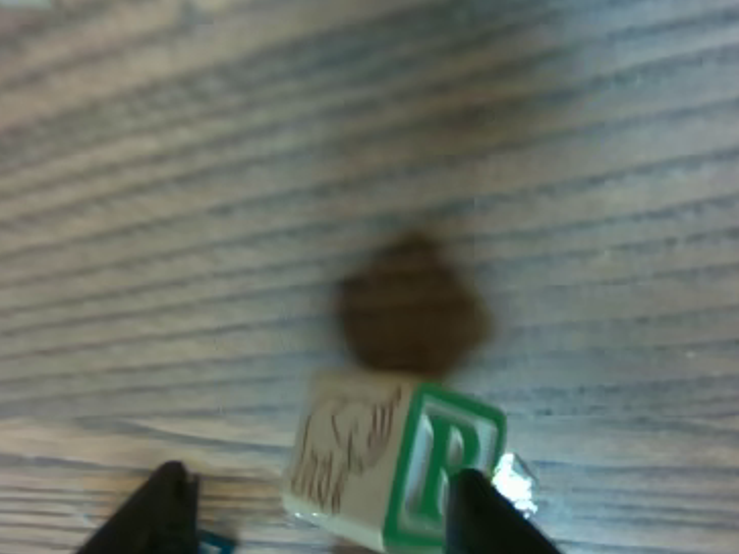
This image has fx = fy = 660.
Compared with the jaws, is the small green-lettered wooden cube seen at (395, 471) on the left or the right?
right
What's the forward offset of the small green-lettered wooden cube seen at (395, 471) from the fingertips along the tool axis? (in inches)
0.8
